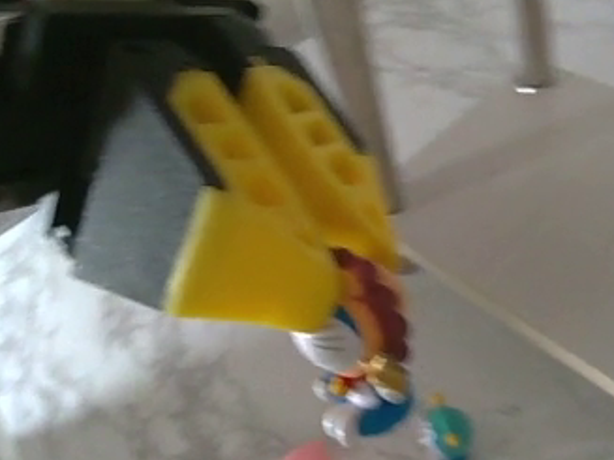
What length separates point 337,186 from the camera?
188 mm

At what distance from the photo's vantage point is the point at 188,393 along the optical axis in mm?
533

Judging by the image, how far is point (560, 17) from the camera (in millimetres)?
714

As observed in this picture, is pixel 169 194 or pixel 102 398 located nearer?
pixel 169 194

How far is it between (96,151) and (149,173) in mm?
20

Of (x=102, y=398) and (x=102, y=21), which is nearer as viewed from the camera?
(x=102, y=21)

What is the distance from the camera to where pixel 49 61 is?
6.71 inches

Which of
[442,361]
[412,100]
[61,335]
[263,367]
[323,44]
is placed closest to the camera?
[323,44]

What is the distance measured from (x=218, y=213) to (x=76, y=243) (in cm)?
5.0

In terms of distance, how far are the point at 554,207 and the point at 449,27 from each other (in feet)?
1.116

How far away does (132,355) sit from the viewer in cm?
56.9

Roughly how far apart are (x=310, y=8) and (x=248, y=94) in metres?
0.220

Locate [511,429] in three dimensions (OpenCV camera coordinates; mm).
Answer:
(123, 119, 454)

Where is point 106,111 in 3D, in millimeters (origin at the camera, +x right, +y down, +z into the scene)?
(-47, -28, 169)

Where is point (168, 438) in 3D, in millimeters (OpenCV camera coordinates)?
(-96, 143, 513)

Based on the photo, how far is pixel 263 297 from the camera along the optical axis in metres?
0.163

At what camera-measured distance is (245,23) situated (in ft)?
0.684

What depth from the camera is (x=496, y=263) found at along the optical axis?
458mm

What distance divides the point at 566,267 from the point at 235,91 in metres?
0.304

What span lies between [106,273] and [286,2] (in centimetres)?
74.7

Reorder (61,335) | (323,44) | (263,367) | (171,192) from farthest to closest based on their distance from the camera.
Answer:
(61,335) → (263,367) → (323,44) → (171,192)

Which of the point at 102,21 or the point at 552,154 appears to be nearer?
the point at 102,21

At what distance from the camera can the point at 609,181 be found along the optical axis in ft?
1.569
